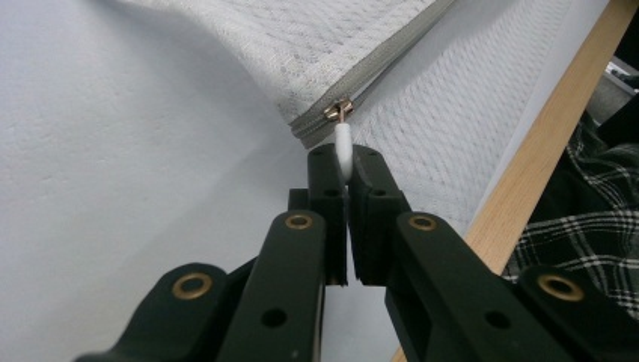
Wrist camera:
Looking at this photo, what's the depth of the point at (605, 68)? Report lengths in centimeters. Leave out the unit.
26.6
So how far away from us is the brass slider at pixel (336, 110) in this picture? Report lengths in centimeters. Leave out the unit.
12.9
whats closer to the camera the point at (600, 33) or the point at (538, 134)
point at (538, 134)
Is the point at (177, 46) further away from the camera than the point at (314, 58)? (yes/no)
yes
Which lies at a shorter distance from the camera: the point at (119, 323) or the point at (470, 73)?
point at (119, 323)
